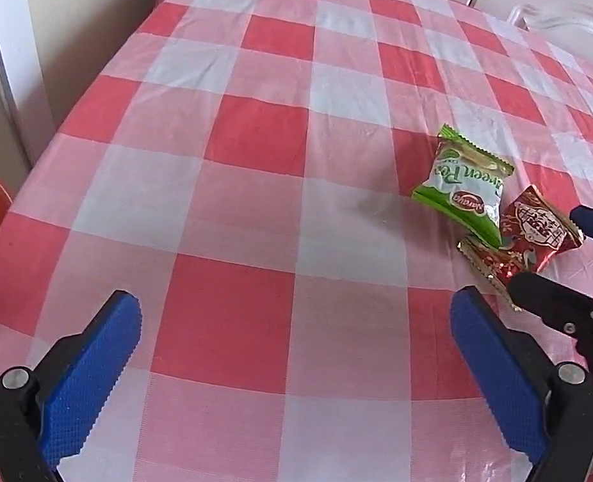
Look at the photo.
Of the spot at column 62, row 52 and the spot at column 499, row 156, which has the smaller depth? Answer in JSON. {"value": "spot at column 499, row 156"}
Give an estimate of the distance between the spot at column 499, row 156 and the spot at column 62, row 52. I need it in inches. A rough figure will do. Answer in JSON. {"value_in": 19}
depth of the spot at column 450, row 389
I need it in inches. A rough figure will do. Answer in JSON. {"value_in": 7}
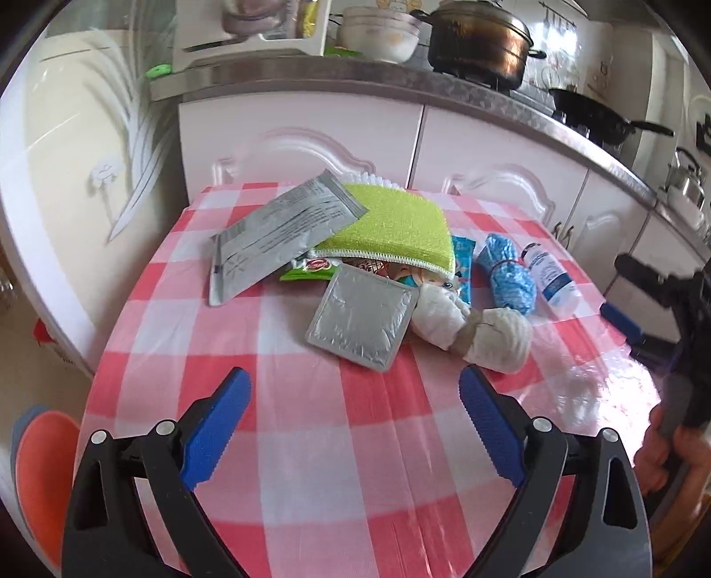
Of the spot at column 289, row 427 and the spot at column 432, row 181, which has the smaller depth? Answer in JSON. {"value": "spot at column 289, row 427"}
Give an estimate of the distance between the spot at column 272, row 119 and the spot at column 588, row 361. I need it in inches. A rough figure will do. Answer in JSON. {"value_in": 21}
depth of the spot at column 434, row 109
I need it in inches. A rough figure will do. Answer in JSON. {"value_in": 14}
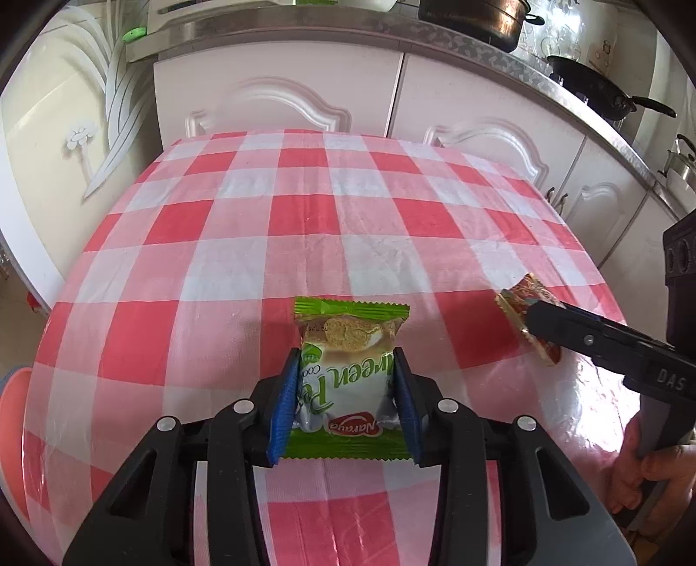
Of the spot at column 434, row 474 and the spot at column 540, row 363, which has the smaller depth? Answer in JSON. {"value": "spot at column 434, row 474"}
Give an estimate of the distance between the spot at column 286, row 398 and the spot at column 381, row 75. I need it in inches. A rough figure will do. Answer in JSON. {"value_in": 16}
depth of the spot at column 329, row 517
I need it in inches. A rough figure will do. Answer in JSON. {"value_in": 3}
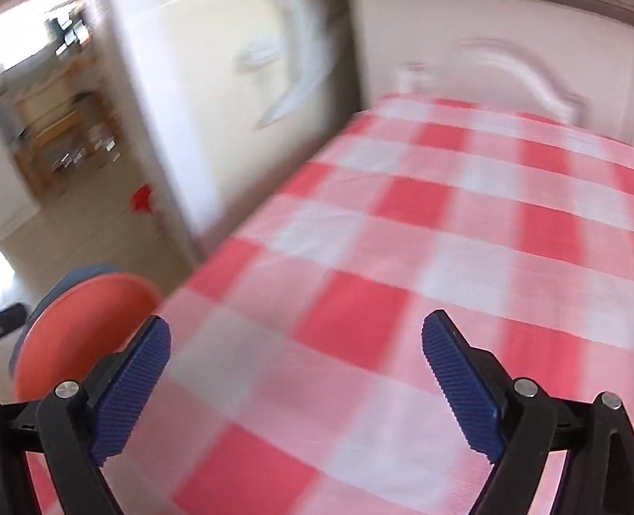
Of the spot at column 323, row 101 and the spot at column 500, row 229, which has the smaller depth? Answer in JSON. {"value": "spot at column 500, row 229"}
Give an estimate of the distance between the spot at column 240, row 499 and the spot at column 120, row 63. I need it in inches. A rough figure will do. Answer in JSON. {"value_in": 14}
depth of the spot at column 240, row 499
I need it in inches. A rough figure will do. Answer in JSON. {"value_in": 5}
